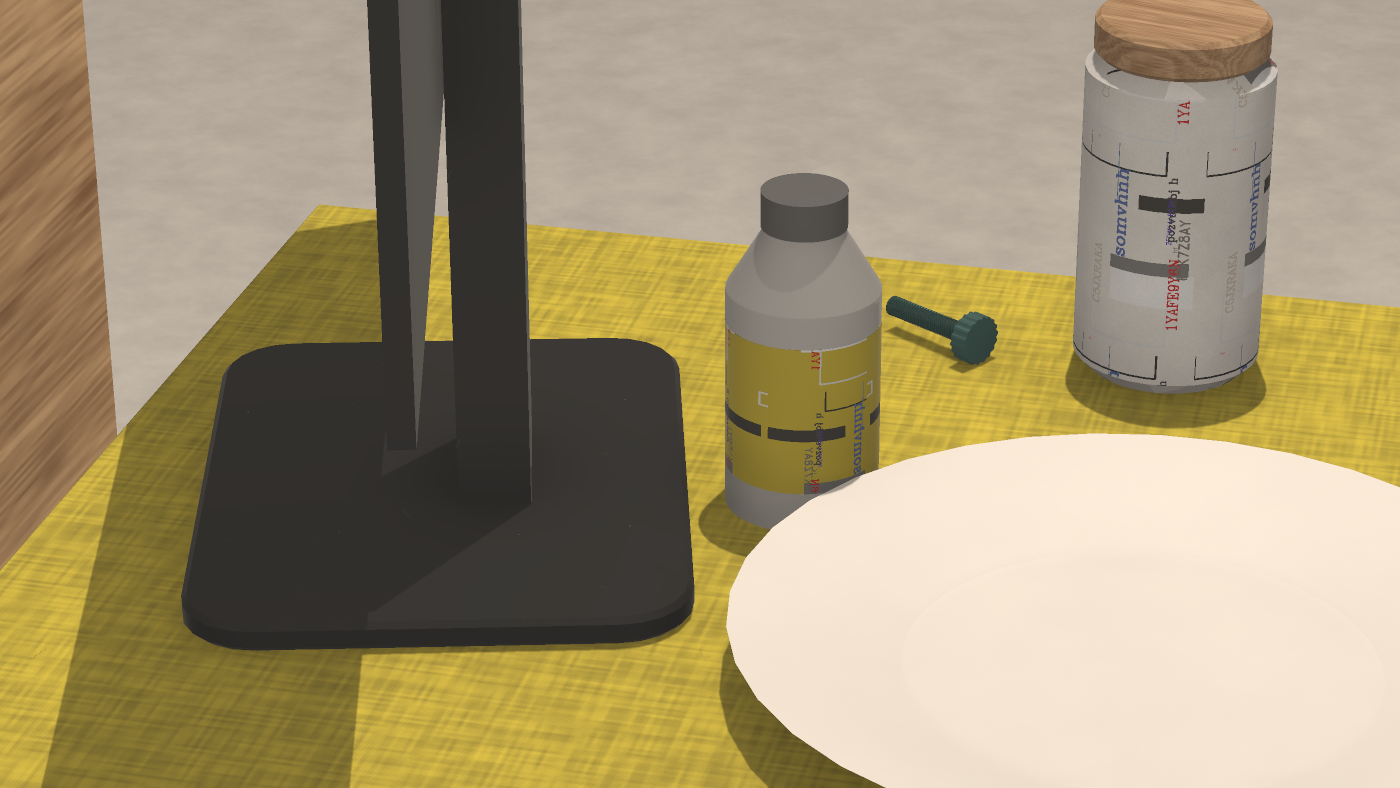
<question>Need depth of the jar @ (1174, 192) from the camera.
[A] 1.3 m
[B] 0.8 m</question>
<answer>[A]</answer>
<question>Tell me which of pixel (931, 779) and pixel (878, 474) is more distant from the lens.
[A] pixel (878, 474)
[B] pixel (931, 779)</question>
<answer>[A]</answer>
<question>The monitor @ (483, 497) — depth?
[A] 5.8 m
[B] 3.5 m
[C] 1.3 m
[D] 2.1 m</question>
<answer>[C]</answer>
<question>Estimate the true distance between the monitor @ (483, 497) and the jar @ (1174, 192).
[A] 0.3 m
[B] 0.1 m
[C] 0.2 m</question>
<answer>[A]</answer>
